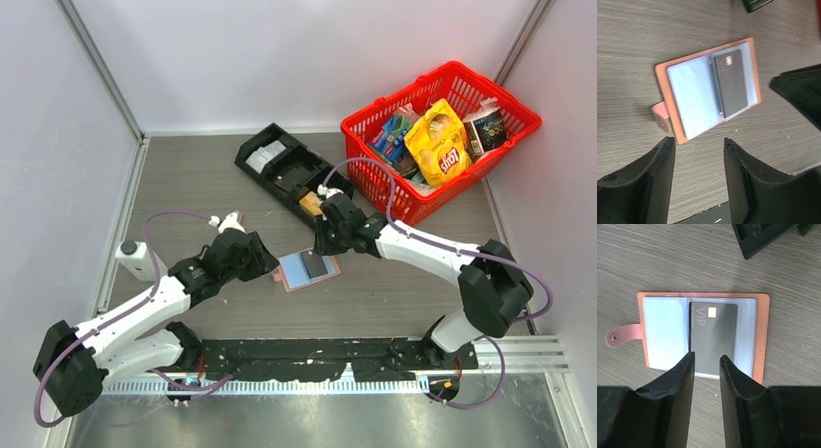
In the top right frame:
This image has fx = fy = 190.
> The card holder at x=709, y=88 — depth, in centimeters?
Depth: 25.3 centimeters.
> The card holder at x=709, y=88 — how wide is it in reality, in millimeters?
I'd estimate 100 millimeters.
